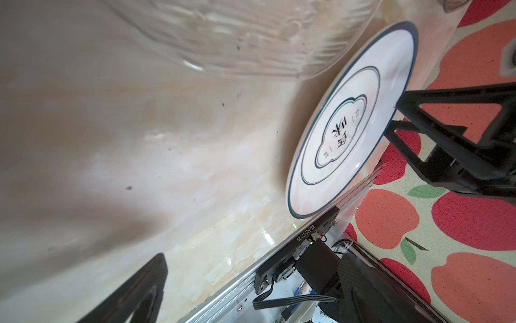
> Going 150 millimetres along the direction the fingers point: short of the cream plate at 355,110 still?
No
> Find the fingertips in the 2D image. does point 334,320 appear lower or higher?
Lower
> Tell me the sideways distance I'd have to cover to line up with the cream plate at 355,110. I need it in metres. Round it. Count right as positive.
+0.10
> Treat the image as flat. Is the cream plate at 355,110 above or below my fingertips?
Above
